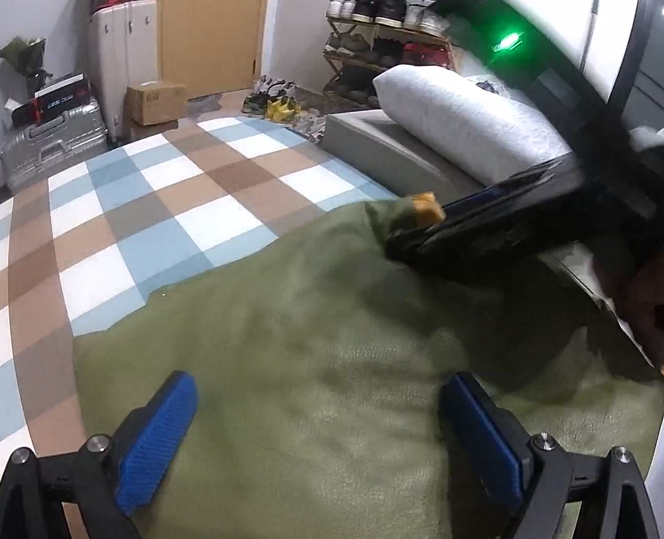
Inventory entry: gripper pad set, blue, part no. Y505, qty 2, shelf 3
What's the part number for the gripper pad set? The part number is Y505.
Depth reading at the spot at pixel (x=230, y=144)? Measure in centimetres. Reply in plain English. 43.6 centimeters.
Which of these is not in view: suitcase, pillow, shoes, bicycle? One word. Bicycle
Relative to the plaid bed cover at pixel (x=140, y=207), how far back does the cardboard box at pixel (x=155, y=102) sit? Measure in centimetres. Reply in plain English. Something like 64.0 centimeters.
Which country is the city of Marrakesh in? Marrakesh is in Morocco.
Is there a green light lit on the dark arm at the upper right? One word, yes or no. Yes
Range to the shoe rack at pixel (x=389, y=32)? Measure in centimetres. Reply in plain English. I'd estimate 105.7 centimeters.
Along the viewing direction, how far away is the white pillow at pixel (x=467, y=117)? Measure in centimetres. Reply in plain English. Roughly 32.0 centimeters from the viewpoint.
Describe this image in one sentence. Robot grippers are handling a piece of olive green material on a bed with a checked cover, with suitcases, boxes and shoes in the background.
